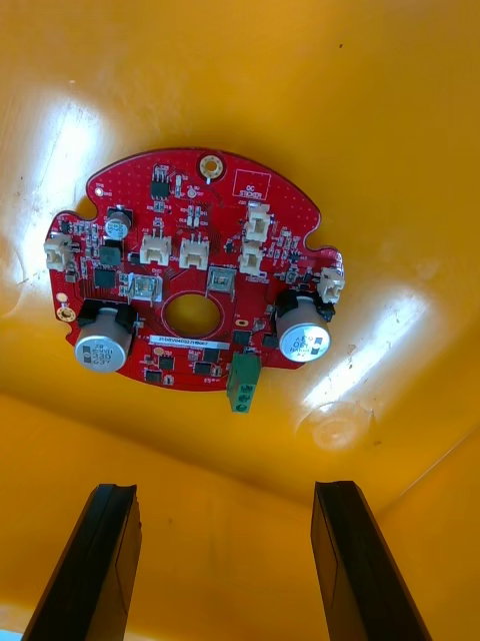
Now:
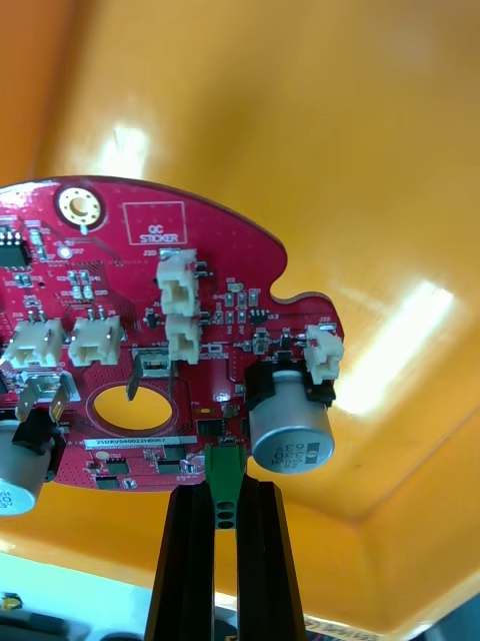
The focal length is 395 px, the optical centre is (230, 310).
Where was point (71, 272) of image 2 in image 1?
moved
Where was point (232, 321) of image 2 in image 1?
moved
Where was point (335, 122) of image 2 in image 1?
out of view
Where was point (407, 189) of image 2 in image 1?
out of view
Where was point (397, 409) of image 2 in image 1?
[449, 350]
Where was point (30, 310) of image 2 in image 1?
moved
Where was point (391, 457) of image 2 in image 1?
[429, 427]
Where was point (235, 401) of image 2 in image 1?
moved
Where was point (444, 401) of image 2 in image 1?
out of view
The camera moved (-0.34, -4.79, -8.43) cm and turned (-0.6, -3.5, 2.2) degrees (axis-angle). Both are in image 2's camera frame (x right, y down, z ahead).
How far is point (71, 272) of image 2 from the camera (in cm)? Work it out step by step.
In image 1: it moved, so can't triangulate
Depth by eye ≈ 8.3 cm
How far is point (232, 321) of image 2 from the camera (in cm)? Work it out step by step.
In image 1: it moved, so can't triangulate
Depth by eye ≈ 9.1 cm
